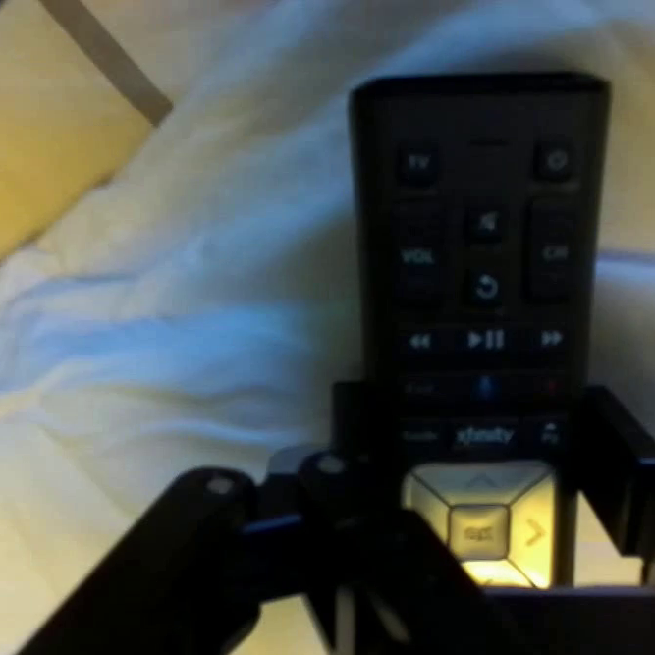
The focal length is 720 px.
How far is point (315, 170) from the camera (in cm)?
17.9
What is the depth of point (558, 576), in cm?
14.7
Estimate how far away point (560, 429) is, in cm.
14.2
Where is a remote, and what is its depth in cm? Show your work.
Position in the image: (479, 145)
Opposite edges: (362, 315), (589, 333)
Size in pixels = sqrt((589 - 362)^2 + (333 - 315)^2) = 228 px
Real size: about 4.3 cm
Distance = focal length * real size / size in pixels = 720 * 4.3 / 228 = 13.6 cm
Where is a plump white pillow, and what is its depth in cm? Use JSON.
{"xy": [135, 361], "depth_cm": 18.8}
